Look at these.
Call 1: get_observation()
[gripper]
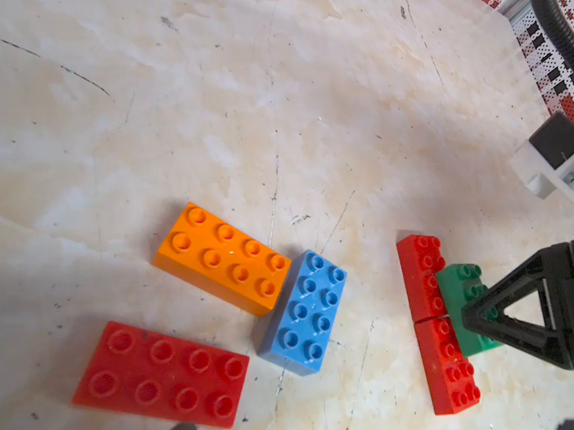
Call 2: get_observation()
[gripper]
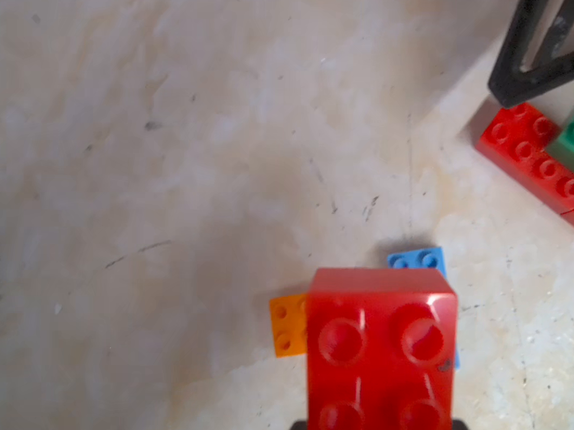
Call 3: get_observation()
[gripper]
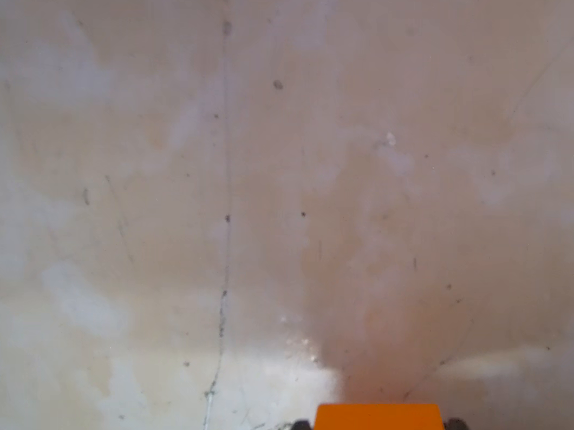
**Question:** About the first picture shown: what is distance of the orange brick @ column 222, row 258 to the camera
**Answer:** 20.6 centimeters.

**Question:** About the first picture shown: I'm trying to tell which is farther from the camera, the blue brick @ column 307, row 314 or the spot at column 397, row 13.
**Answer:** The spot at column 397, row 13.

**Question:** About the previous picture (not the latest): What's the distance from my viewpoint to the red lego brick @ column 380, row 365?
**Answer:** 6.9 centimeters.

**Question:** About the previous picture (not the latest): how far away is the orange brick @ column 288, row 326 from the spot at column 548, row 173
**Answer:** 16.5 centimeters.

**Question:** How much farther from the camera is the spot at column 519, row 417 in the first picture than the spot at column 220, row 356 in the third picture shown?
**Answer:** 15.8 centimeters.

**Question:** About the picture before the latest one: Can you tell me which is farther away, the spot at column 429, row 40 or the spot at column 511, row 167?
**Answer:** The spot at column 429, row 40.

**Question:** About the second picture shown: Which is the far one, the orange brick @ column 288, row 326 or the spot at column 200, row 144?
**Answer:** The spot at column 200, row 144.

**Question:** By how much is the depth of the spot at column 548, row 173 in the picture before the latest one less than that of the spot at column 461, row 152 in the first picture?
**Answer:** 22.6 centimeters.

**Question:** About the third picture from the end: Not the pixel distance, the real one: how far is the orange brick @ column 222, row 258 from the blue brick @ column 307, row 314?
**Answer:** 5.4 centimeters.

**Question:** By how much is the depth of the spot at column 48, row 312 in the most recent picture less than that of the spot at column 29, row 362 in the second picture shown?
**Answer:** 15.4 centimeters.

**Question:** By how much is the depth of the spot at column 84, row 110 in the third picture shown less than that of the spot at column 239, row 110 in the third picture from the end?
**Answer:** 17.3 centimeters.

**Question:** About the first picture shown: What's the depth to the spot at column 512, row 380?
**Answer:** 28.8 centimeters.

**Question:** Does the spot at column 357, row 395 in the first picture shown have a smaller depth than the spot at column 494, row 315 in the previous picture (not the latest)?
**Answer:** No.

